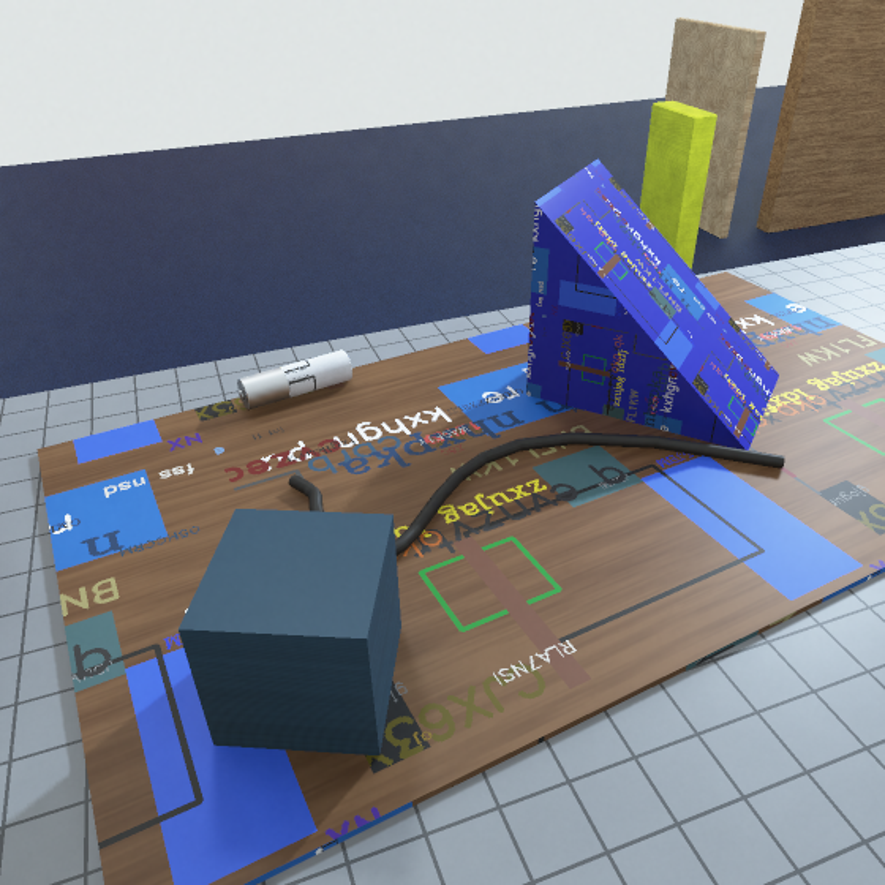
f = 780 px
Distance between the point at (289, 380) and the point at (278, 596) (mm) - 170 millimetres
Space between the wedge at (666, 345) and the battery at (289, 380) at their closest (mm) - 80 millimetres
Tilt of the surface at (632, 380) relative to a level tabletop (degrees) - 90 deg
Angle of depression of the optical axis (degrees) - 34 deg
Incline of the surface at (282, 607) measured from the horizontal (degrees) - 0 deg
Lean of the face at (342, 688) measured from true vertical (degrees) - 0 deg
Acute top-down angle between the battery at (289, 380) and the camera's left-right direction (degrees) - 31 deg
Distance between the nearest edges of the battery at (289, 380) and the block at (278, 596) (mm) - 122 millimetres
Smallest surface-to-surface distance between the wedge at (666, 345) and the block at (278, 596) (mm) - 143 millimetres
